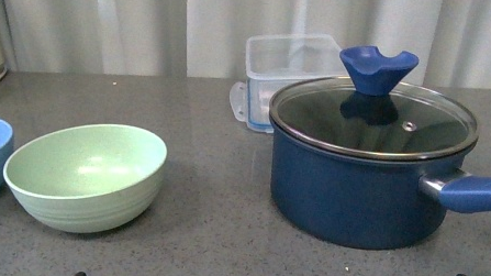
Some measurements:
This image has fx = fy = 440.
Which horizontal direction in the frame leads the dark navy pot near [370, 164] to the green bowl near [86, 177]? left
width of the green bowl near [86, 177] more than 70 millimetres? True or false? true
